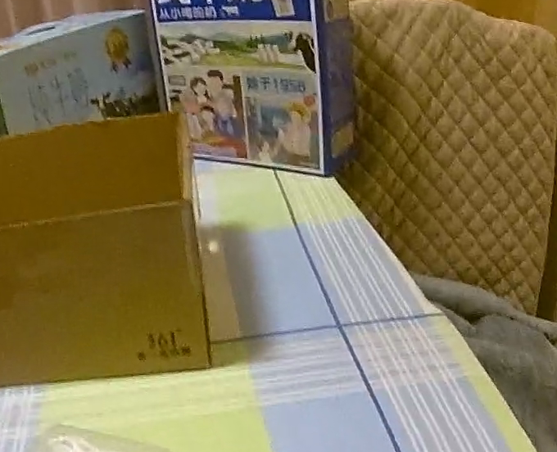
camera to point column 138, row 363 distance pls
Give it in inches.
Roughly 16.1 inches.
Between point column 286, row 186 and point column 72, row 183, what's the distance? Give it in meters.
Roughly 0.251 meters.
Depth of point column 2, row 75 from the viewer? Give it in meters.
Roughly 0.580 meters.
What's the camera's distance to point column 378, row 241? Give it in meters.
Roughly 0.589 meters.
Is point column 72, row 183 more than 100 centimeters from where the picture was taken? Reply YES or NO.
NO.
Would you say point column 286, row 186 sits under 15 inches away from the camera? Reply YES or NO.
NO.
